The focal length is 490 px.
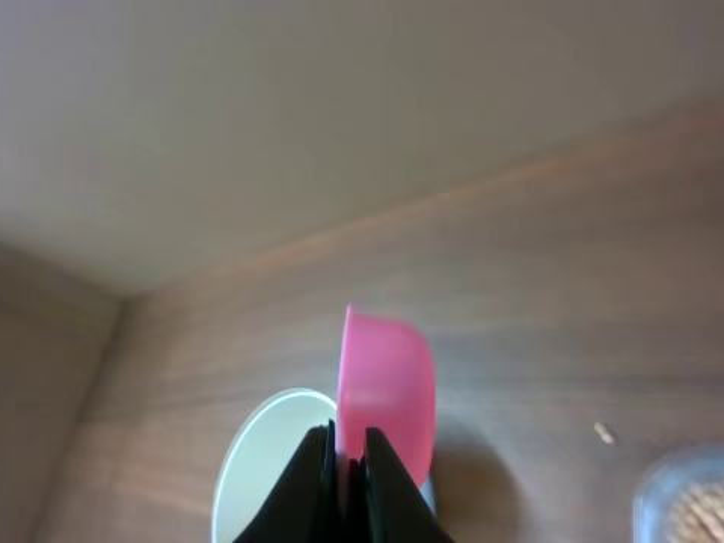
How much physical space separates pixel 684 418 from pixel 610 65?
0.27 m

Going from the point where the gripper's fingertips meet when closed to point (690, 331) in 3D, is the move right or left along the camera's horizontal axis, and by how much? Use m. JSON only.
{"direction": "right", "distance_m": 0.226}

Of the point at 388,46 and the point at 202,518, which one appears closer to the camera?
the point at 388,46

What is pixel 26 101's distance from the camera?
1.750 feet

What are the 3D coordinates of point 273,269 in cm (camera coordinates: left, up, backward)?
(13.1, 0.3, -72.1)

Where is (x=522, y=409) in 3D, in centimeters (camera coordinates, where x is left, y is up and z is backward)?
(-12.6, -10.9, -38.7)

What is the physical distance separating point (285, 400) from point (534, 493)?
208mm

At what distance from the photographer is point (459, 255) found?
499 millimetres

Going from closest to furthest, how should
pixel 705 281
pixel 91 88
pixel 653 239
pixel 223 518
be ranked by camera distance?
pixel 705 281 → pixel 653 239 → pixel 223 518 → pixel 91 88

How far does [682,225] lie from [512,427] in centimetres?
19.9

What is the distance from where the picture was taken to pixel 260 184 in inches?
23.82

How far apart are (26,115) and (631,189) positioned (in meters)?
0.64

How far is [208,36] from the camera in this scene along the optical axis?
1.380 ft

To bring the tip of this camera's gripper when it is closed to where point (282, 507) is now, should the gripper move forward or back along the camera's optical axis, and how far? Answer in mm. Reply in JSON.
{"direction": "back", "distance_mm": 32}

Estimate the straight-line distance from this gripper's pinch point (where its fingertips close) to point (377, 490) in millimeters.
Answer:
29

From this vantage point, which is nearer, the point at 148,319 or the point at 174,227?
the point at 174,227

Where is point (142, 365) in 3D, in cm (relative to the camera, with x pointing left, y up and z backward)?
(39.8, -17.1, -87.3)

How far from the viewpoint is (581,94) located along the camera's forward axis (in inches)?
16.38

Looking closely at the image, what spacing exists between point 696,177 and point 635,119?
0.08 meters

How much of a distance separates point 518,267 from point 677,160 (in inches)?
5.87

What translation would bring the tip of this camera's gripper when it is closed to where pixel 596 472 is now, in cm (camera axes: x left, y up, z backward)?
(-16.2, -10.2, -24.0)

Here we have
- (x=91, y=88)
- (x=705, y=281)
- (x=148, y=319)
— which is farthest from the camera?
(x=148, y=319)

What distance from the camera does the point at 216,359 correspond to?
28.32 inches

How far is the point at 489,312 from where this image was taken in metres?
0.45

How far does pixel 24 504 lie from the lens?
869 millimetres

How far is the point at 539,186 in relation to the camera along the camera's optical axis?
1.547 ft

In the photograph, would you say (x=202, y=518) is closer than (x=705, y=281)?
No
